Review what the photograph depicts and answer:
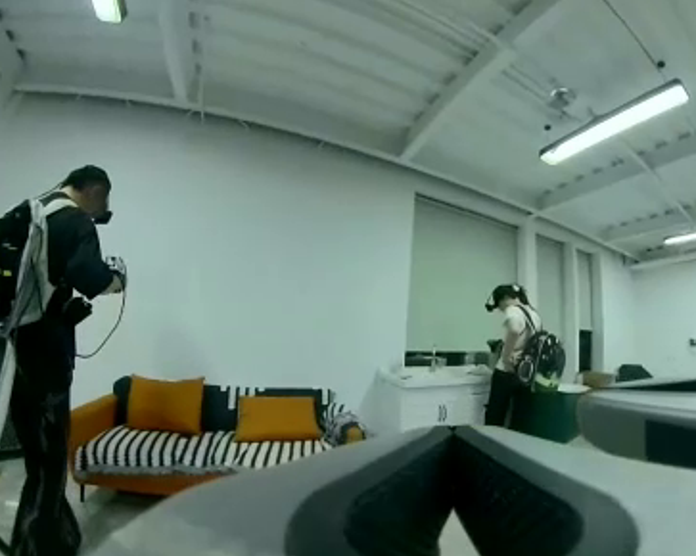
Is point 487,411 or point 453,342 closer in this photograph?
point 487,411

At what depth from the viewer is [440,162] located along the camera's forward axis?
2.445 metres

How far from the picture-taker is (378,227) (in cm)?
243.8

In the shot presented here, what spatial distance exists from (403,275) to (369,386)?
969mm

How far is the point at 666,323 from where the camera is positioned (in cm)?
258.5

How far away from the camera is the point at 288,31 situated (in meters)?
1.518

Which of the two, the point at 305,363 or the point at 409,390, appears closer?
the point at 409,390

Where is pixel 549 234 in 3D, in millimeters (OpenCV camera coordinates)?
(2439, -559, 2941)

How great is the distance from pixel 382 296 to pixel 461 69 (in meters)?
1.773

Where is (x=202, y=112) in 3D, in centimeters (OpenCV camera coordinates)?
(-118.3, -123.6, 209.2)

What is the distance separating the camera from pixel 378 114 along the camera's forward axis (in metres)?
2.124

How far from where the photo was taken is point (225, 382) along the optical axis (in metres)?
2.032

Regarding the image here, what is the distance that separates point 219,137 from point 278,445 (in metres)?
2.203

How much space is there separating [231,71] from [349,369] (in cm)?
238.0

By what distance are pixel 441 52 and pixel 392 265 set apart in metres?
1.626

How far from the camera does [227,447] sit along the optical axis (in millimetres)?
1560

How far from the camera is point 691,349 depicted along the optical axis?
2.162 m

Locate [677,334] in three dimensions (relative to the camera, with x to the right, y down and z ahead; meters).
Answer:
(4.726, 0.891, 2.392)

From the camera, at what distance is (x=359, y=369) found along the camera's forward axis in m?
2.266

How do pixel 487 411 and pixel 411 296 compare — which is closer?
pixel 487 411

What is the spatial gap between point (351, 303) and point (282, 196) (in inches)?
38.88
